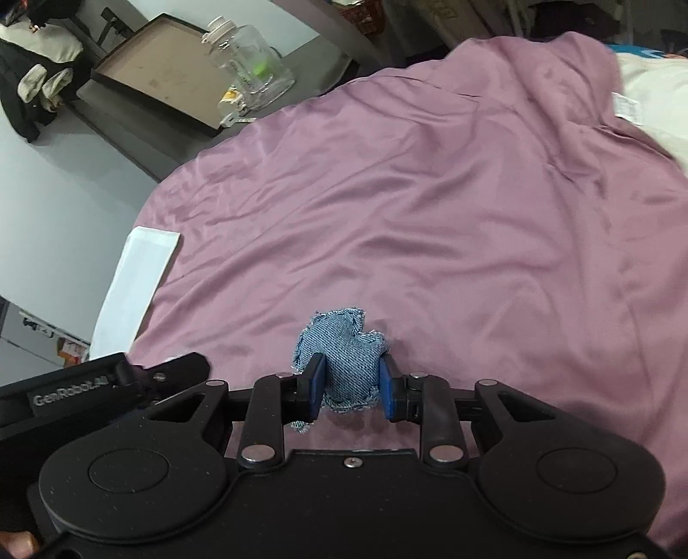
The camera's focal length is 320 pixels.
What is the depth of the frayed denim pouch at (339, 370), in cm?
14.8
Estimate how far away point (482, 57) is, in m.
0.26
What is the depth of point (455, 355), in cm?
17.1
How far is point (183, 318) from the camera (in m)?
0.32
